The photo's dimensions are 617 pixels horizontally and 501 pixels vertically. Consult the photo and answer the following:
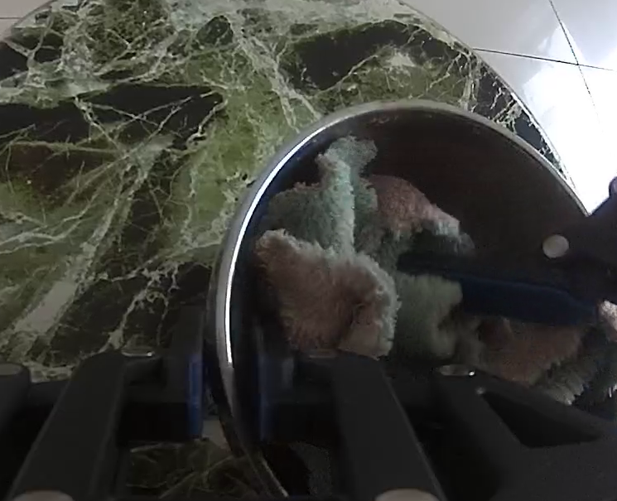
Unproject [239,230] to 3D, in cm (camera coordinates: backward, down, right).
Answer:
(-13.5, -0.4, -1.5)

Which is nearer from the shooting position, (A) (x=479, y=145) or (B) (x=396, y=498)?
(B) (x=396, y=498)

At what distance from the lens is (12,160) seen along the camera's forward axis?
0.609 feet

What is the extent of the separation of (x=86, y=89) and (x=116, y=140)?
23mm

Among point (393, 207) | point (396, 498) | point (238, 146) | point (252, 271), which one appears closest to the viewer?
point (396, 498)

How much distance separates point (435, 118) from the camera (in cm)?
16.9

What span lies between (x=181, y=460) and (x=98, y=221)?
0.080 metres

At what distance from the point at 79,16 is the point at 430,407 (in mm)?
194

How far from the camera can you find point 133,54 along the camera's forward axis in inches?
8.46

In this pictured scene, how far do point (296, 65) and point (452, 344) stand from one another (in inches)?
5.22

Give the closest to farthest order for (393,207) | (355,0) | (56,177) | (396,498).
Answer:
(396,498) → (393,207) → (56,177) → (355,0)

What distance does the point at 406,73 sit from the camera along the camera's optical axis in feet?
0.864

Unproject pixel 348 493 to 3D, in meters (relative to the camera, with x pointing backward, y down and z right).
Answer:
(-0.070, 0.029, 0.005)

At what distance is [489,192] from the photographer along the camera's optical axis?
184mm

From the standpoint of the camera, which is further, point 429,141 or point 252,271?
point 429,141

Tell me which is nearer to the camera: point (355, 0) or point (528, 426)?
point (528, 426)

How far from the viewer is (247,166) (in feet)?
0.715

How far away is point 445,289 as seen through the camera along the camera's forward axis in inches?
6.53

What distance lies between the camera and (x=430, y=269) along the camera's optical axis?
16.7cm

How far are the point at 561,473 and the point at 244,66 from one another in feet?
0.651

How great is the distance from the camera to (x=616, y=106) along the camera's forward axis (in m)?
1.152

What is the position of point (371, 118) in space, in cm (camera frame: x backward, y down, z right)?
(-16.2, -3.5, 1.7)

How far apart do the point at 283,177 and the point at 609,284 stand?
0.087 m
